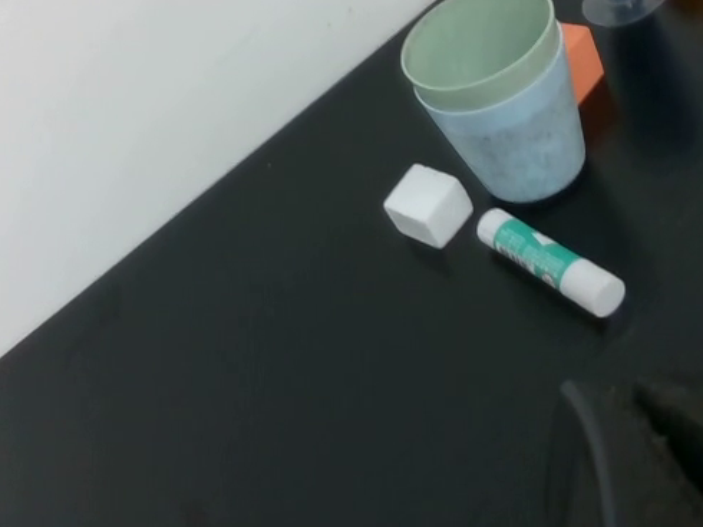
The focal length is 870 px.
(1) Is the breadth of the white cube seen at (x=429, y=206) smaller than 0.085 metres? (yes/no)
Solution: Yes.
